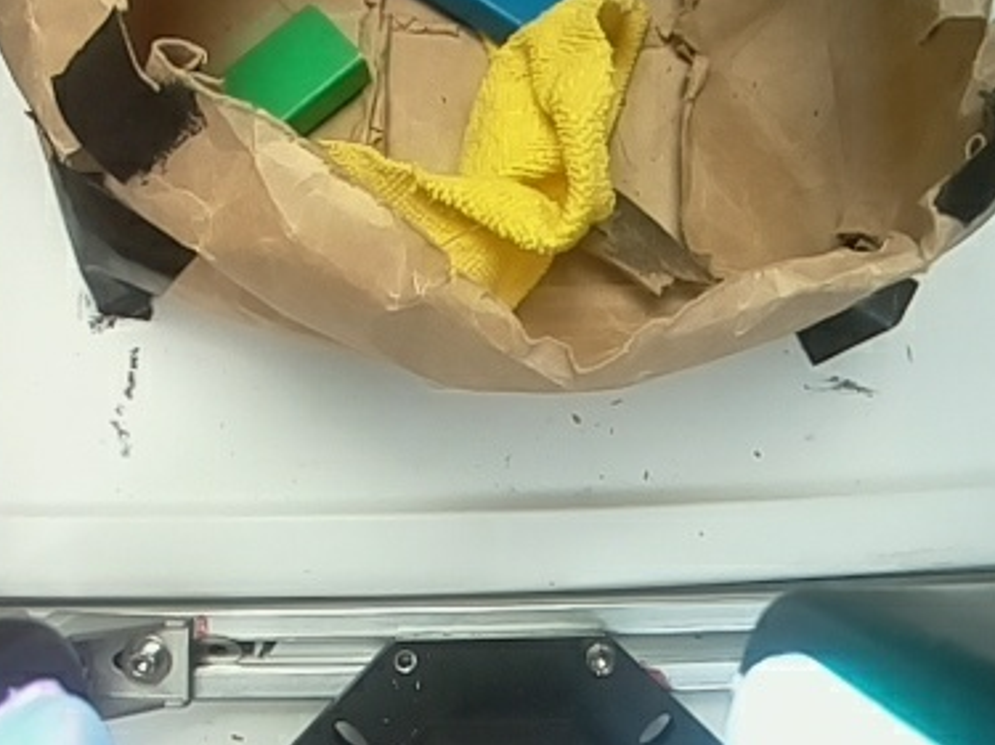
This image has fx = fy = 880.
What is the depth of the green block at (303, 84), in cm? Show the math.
Physical span: about 3.3 cm
Opposite edges: (265, 37), (328, 116)
Span in the image = sqrt((328 - 265)^2 + (116 - 37)^2) = 101 px
Distance from the camera = focal length * physical span / span in the image = 880 * 3.3 / 101 = 28.8 cm
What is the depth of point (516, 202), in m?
0.24
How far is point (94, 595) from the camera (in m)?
0.29
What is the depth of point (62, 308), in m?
0.29
